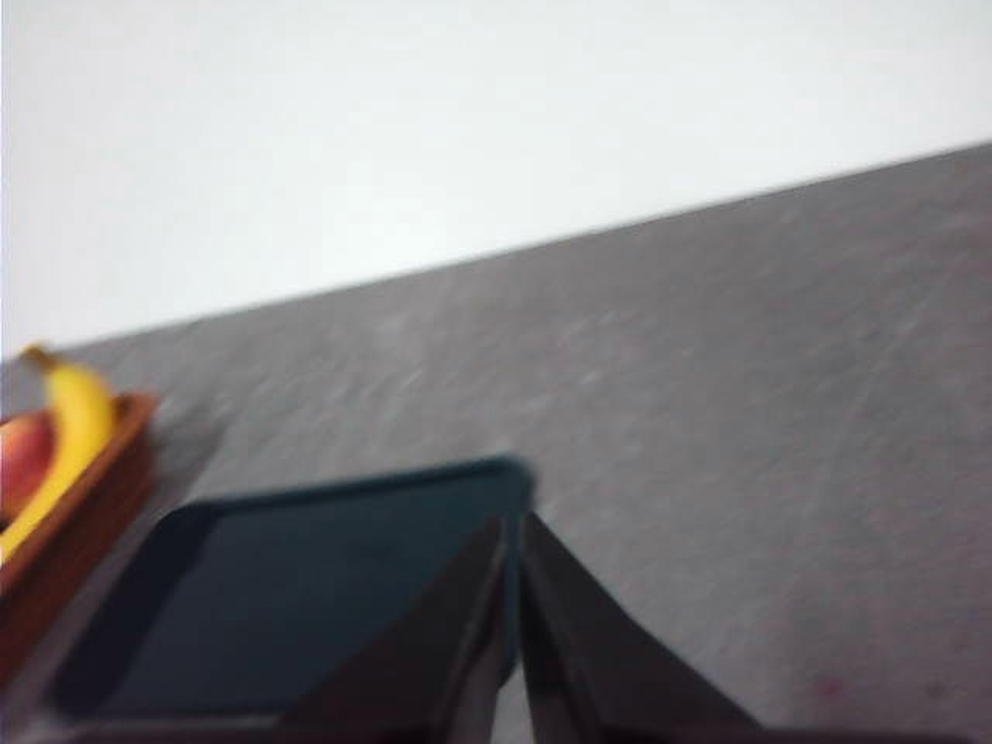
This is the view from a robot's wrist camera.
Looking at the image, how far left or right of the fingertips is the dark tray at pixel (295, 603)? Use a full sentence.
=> The sideways correction needed to align the end effector with the dark tray at pixel (295, 603) is 0.120 m to the left.
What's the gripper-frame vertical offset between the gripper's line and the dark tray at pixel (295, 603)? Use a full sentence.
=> From the hand camera's perspective, the dark tray at pixel (295, 603) is offset from the gripper centerline by 0.193 m down.
